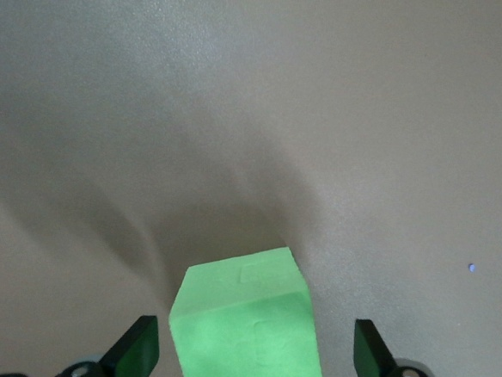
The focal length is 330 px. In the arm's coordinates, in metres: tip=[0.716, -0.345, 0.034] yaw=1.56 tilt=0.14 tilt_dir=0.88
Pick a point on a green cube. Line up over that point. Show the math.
Green cube: pixel (245, 340)
Spot straight below the gripper: (256, 336)
Error right in the picture ≈ -0.006 m
Error up in the picture ≈ 0.012 m
Picture right, in the arm's axes = (cos(yaw), sin(yaw)) = (cos(1.56), sin(1.56)) = (0.011, 1.000)
Picture up, in the arm's axes = (-sin(yaw), cos(yaw)) = (-1.000, 0.011)
Move = error right × picture right + error up × picture up = -0.006 × (0.011, 1.000) + 0.012 × (-1.000, 0.011) = (-0.012, -0.006) m
Goal = tip + move = (0.716, -0.345) + (-0.012, -0.006) = (0.704, -0.351) m
Length of the move = √((-0.012)² + (-0.006)²) = 0.013 m
Lined up before moving (within 0.02 m)? 0.013 < 0.02, so yes
